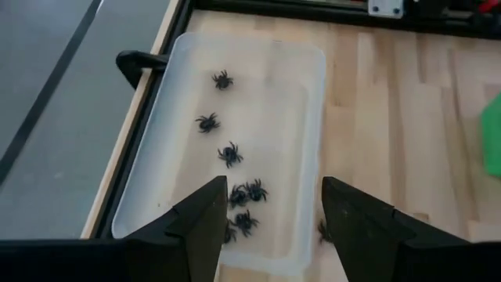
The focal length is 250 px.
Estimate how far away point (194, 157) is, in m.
0.324
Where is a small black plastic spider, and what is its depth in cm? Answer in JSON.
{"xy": [230, 156], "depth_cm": 32.2}
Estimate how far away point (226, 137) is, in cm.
33.3
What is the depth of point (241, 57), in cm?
37.7
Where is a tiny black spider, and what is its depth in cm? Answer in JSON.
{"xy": [239, 199], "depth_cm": 30.3}
